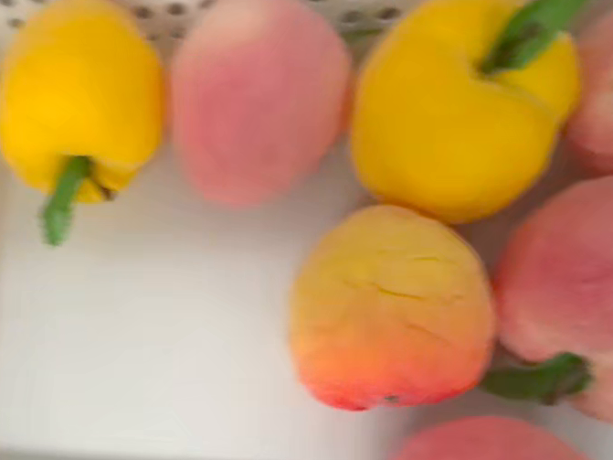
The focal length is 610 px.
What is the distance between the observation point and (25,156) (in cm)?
24.0

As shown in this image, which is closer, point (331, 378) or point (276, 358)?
point (331, 378)

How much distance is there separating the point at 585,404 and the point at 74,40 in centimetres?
21.8

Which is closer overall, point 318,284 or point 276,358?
point 318,284

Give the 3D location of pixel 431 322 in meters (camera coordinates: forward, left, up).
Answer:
(0.218, -0.037, -0.029)

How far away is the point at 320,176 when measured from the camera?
0.293 metres

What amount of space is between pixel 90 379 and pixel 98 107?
0.111m

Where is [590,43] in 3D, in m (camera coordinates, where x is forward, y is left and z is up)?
(0.261, -0.091, 0.057)

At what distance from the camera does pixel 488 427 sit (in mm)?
217

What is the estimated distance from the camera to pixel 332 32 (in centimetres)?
25.3

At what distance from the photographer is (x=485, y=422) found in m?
0.218

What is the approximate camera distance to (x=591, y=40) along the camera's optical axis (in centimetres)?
26.2

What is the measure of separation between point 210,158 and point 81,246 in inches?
3.15

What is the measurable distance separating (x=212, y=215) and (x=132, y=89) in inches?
2.75

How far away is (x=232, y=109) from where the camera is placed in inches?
9.44

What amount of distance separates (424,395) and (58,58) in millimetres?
176

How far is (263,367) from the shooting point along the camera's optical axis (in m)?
0.268

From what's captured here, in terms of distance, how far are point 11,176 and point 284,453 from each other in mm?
180

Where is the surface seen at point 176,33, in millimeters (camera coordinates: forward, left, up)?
(291, 61, 84)

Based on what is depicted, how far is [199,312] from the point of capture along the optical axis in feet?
0.896
